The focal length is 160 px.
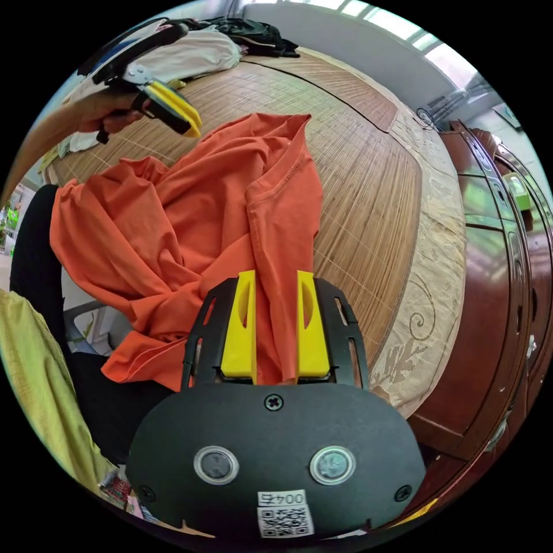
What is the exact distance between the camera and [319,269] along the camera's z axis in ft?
0.831

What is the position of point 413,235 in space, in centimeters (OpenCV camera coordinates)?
(35.1, -11.8, 31.7)

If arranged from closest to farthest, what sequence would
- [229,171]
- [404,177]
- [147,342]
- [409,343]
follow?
[147,342] < [229,171] < [409,343] < [404,177]

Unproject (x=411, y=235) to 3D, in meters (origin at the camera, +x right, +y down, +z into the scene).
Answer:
(0.336, -0.116, 0.314)

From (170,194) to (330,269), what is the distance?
269 mm

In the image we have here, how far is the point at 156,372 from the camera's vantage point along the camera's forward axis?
166 millimetres

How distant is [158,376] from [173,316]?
0.110 metres

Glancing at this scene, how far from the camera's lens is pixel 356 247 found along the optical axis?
273 mm

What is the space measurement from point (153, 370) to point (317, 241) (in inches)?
12.62

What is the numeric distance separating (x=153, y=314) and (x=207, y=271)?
0.294 ft

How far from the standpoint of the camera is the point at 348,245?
0.269m

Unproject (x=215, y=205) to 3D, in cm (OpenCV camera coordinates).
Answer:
(-8.7, -10.5, 19.8)

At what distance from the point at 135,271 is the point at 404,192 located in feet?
2.003

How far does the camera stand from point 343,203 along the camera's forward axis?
0.897 feet

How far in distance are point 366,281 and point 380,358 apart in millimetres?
160

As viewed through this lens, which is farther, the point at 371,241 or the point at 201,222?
the point at 371,241

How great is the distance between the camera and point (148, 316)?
0.510 feet

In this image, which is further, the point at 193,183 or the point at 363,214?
the point at 363,214

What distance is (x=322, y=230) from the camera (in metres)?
0.258

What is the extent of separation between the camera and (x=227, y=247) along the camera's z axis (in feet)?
0.631

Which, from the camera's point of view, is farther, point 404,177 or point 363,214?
point 404,177

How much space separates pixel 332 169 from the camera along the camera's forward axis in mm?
273

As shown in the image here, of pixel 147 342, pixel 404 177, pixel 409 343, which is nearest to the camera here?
pixel 147 342
